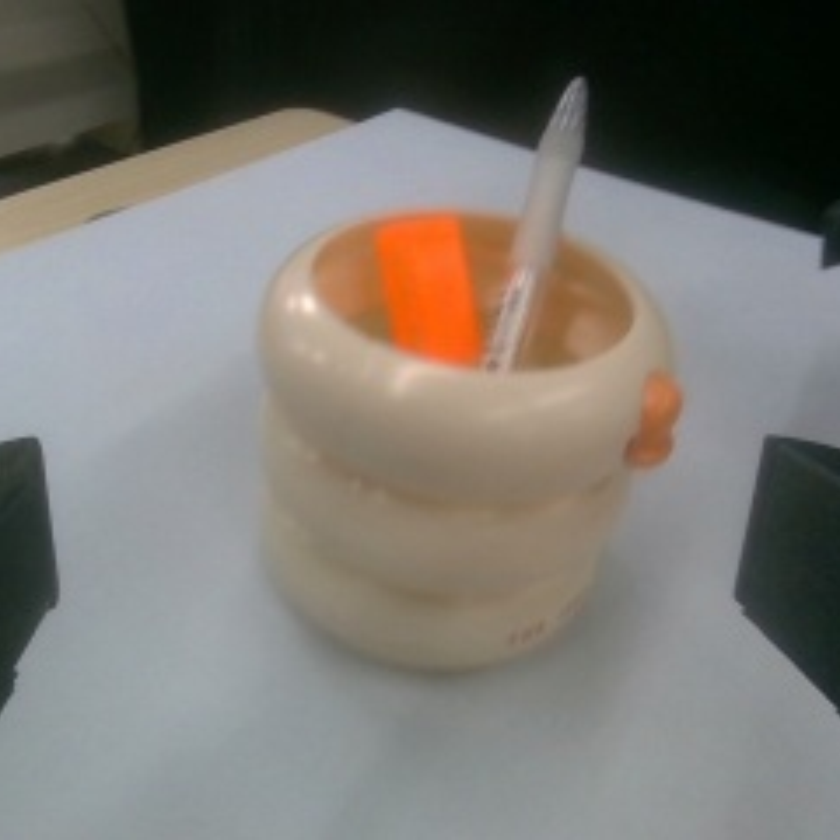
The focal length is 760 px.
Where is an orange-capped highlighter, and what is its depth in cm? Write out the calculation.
Position in the image: (418, 239)
Endpoints: (386, 301), (472, 285)
Apparent size = √((472 - 386)² + (301 - 285)²) = 87 px
True size ≈ 2.4 cm
Distance from the camera = focal length · true size / apparent size = 760 · 2.4 / 87 = 21.0 cm
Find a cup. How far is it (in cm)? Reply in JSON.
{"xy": [449, 467], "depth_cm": 15.9}
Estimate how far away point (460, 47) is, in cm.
92.3
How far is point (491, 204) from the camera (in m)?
0.46
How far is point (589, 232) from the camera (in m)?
0.43
